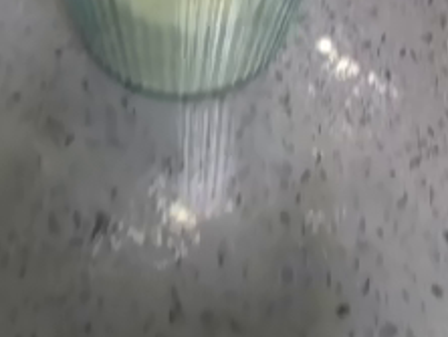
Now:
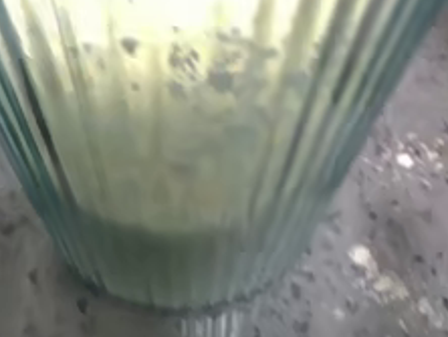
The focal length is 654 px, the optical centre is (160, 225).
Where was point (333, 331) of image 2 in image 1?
[308, 101]
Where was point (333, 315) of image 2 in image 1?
[307, 89]
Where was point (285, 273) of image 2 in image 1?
[269, 62]
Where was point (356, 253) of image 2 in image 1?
[321, 44]
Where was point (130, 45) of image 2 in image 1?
out of view
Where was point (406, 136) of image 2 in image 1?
out of view
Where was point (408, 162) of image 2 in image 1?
out of view
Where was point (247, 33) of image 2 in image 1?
out of view
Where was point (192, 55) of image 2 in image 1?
out of view
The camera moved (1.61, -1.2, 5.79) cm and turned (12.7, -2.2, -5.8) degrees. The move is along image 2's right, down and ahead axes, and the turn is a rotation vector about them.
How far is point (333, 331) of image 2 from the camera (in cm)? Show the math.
In image 1: (308, 101)
Lens distortion: small
Corrected for the turn = (308, 101) rotated by (-12.7, 2.2, 5.8) degrees = (337, 263)
Disparity in y = 263 - 331 = -68 px
Pixels from centre = 263 - 225 = 38 px
Depth = (focal length * move down - pixels from centre * move ahead) / disparity = (654 * (-1.2) - 38 * 5.79) / (-68) = (-784.8 - 220.02) / (-68) = -1004.82 / (-68) = 14.8 cm
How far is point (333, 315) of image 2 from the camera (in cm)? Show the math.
In image 1: (307, 89)
Lens distortion: small
Corrected for the turn = (307, 89) rotated by (-12.7, 2.2, 5.8) degrees = (336, 252)
Disparity in y = 252 - 315 = -63 px
Pixels from centre = 252 - 225 = 27 px
Depth = (focal length * move down - pixels from centre * move ahead) / disparity = (654 * (-1.2) - 27 * 5.79) / (-63) = (-784.8 - 156.33) / (-63) = -941.13 / (-63) = 14.9 cm
